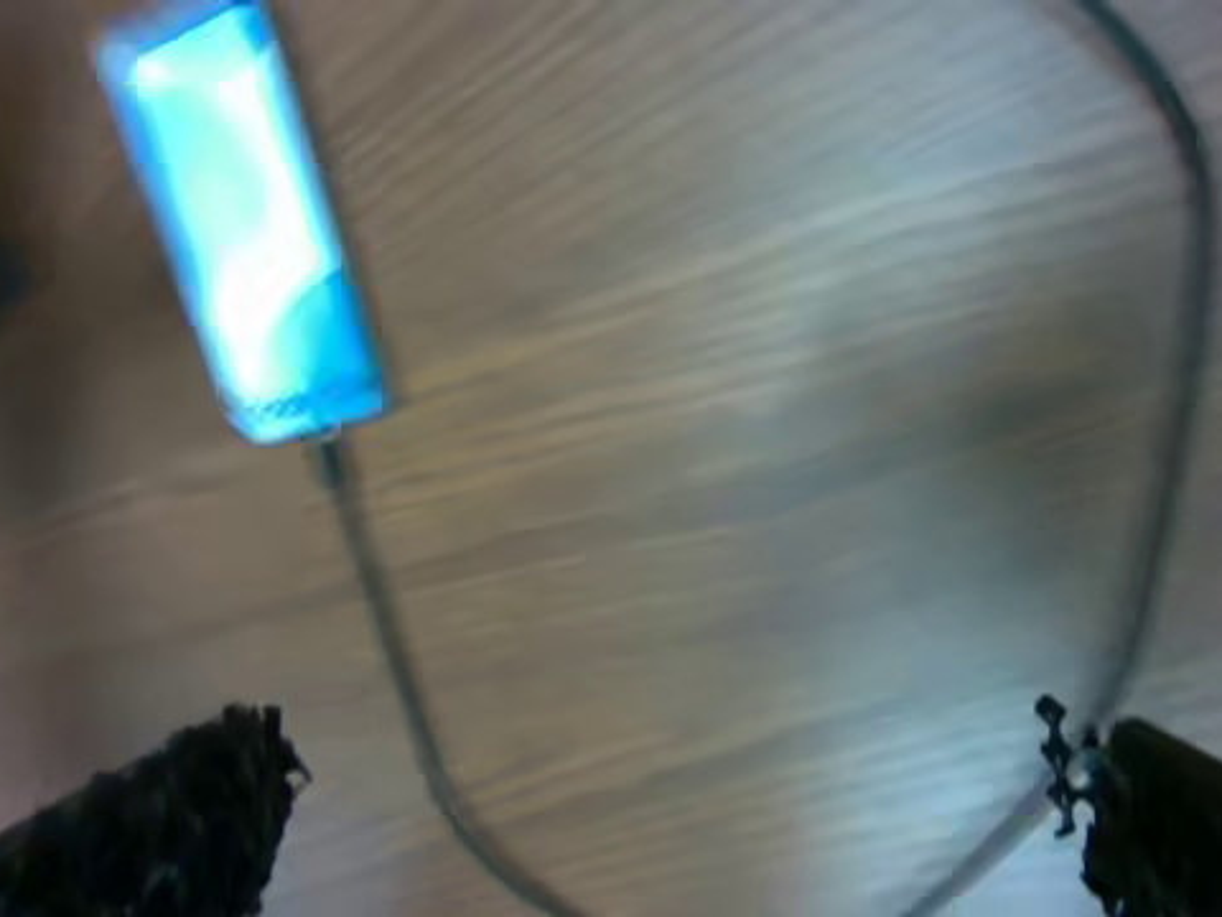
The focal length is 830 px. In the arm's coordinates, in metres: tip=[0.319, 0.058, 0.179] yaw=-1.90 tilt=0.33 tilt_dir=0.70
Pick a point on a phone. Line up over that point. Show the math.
Phone: at (253, 215)
Going straight down, the gripper lands at: (866, 420)
Gap right in the image ≈ -0.231 m
Gap up in the image ≈ 0.065 m
Image right, in the arm's axes = (cos(yaw), sin(yaw)) = (cos(-1.90), sin(-1.90)) = (-0.323, -0.946)
Image up, in the arm's axes = (-sin(yaw), cos(yaw)) = (0.946, -0.323)
Move = gap right × image right + gap up × image up = -0.231 × (-0.323, -0.946) + 0.065 × (0.946, -0.323) = (0.136, 0.198) m
Goal = tip + move = (0.319, 0.058) + (0.136, 0.198) = (0.455, 0.256) m
Distance to move = √(0.136² + 0.198²) = 0.240 m
Already lined up (within 0.02 m)? 0.240 ≥ 0.02, so no
